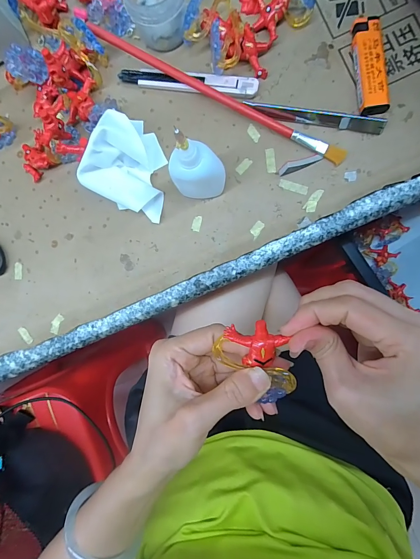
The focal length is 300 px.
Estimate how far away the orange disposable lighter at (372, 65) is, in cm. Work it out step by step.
Edge pixels: (363, 17), (375, 115)
Physical size parallel to the image plane ≈ 8.6 cm
Size in the image = √((375 − 363)² + (115 − 17)²) = 99 px
Depth = focal length × physical size ÷ size in the image = 300 × 8.6 ÷ 99 = 26.1 cm
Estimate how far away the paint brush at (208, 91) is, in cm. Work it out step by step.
Edge pixels: (76, 15), (343, 159)
Physical size parallel to the image plane ≈ 27.5 cm
Size in the image = √((343 − 76)² + (159 − 15)²) = 303 px
Depth = focal length × physical size ÷ size in the image = 300 × 27.5 ÷ 303 = 27.2 cm
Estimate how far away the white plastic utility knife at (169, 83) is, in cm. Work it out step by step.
Edge pixels: (118, 77), (259, 89)
Physical size parallel to the image plane ≈ 13.2 cm
Size in the image = √((259 − 118)² + (89 − 77)²) = 142 px
Depth = focal length × physical size ÷ size in the image = 300 × 13.2 ÷ 142 = 27.9 cm
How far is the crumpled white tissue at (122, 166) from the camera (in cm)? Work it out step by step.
Edge pixels: (77, 167), (163, 202)
Physical size parallel to the image plane ≈ 8.2 cm
Size in the image = √((163 − 77)² + (202 − 167)²) = 93 px
Depth = focal length × physical size ÷ size in the image = 300 × 8.2 ÷ 93 = 26.5 cm
